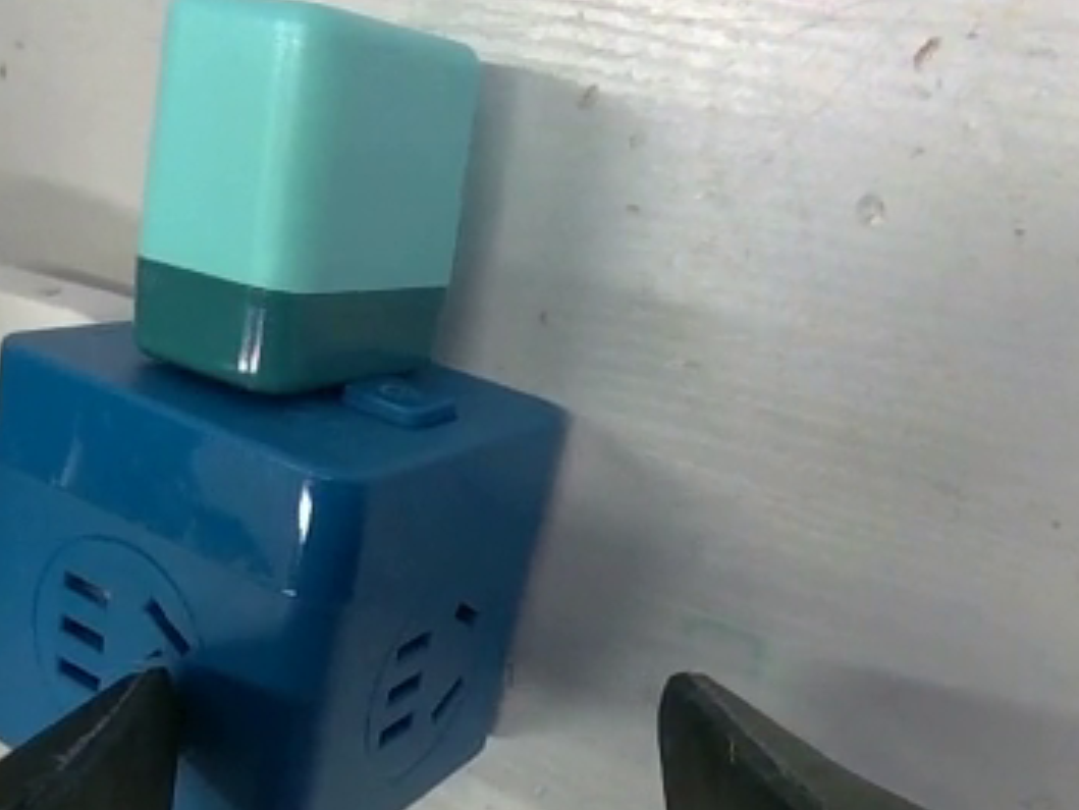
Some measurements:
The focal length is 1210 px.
Operator: The teal plug at [301, 175]: how wide? Reply in plain English.
Robot: Side to side, the width of the teal plug at [301, 175] is about 43 mm.
Operator: How far away does the teal plug at [301, 175] sit from the point where this was shot? Reply in plain English.
Robot: The distance between the lens and the teal plug at [301, 175] is 136 mm.
Operator: What's the range from the camera to the blue socket cube at [252, 634]? Reply in plain English.
Robot: The camera is separated from the blue socket cube at [252, 634] by 140 mm.
